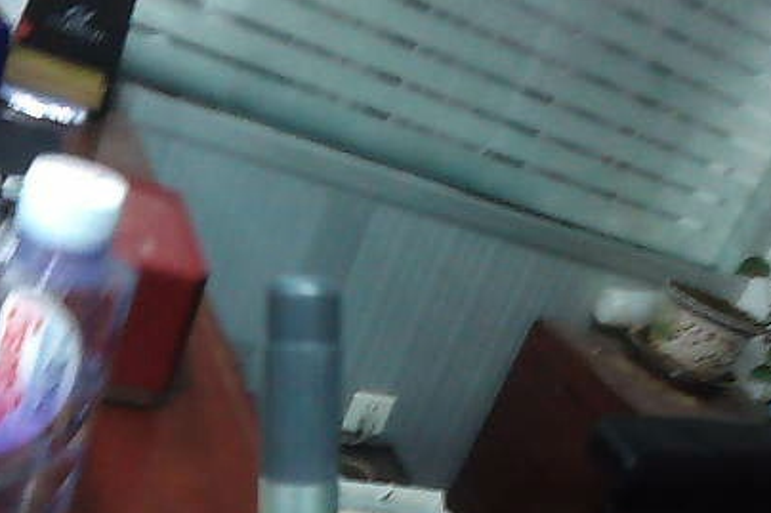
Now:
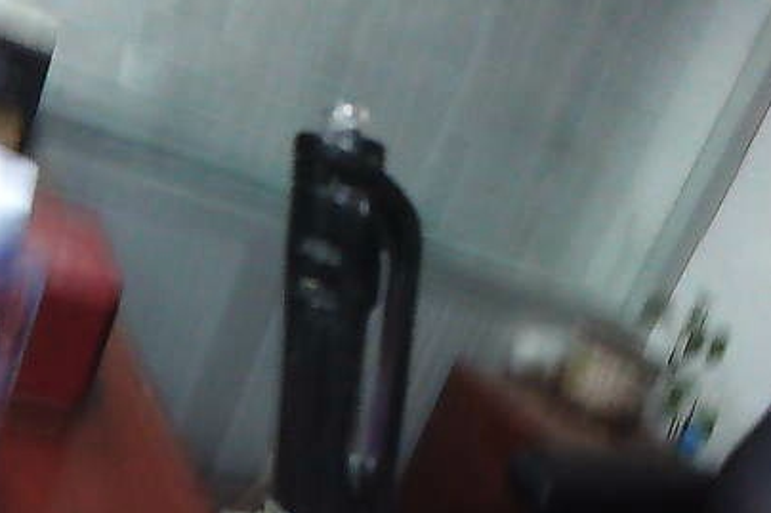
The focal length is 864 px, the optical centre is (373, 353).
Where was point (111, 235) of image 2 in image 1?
[191, 197]
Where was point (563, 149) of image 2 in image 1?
[655, 98]
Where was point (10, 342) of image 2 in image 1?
[98, 358]
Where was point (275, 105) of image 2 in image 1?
[354, 60]
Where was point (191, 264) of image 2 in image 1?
[270, 224]
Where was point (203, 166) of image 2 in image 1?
[281, 125]
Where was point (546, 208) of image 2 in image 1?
[635, 161]
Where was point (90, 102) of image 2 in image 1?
[169, 62]
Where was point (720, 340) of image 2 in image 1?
out of view
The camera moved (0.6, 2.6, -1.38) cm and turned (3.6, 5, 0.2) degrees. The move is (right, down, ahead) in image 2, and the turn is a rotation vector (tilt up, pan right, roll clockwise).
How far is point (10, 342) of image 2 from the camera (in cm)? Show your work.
Same point in image 1: (98, 358)
Lens distortion: small
Without the rotation = (98, 358) rotated by (-3.6, -5, -0.2) degrees = (12, 415)
Disparity in y = 415 - 342 = 73 px
Pixels from centre = 415 - 353 = 62 px
Depth = (focal length * move down - pixels from centre * move ahead) / disparity = (864 * 2.6 - 62 * (-1.38)) / 73 = (2246.4 - (-85.56)) / 73 = 2331.96 / 73 = 31.9 cm
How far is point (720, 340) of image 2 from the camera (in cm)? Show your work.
Same point in image 1: out of view, so can't triangulate
Depth ~ 160.3 cm
